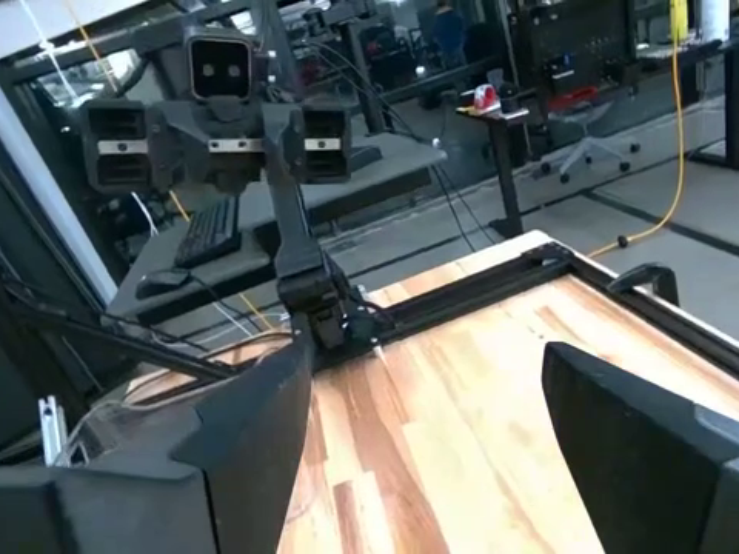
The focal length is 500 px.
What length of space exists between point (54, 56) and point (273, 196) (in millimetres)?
3385

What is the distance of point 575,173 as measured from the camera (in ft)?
11.752

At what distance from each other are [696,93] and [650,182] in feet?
4.628

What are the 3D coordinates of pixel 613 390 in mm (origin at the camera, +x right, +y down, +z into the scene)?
(39, 18, 78)

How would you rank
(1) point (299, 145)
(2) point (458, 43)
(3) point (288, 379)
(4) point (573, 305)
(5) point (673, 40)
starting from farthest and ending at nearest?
(2) point (458, 43)
(5) point (673, 40)
(4) point (573, 305)
(1) point (299, 145)
(3) point (288, 379)

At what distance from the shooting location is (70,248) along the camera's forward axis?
324.3cm

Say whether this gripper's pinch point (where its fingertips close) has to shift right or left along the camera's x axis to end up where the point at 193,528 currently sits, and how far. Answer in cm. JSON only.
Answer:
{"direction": "left", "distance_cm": 3.4}

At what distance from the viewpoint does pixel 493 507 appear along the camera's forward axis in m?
0.435

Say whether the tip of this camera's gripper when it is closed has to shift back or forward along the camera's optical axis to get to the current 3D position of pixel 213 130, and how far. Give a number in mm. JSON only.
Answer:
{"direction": "forward", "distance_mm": 264}

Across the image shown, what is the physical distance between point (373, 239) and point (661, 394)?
350.8 centimetres

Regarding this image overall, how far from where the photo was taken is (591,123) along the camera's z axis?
3.723m

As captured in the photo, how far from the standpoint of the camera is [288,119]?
39.2 cm

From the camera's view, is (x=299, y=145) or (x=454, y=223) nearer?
(x=299, y=145)

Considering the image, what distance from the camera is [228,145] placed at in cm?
37.3

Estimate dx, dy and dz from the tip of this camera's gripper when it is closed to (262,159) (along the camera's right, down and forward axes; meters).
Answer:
(-0.095, -0.108, 0.272)

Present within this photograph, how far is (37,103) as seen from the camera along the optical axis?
333.2 centimetres

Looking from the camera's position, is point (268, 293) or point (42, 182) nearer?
point (268, 293)

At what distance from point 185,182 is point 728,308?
211.4 cm

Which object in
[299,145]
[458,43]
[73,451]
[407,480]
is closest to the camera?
[299,145]

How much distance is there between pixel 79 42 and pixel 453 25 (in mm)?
2475

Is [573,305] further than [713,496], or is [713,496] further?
[573,305]

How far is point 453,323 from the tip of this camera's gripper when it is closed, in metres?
0.627

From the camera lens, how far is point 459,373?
61.8cm

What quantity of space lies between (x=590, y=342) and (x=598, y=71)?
6.719 feet

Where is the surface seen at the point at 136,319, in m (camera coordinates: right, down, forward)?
(-0.461, 0.084, 1.001)

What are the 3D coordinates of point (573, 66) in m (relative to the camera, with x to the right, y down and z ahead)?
(0.900, -0.926, 2.154)

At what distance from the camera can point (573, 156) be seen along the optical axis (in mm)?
3531
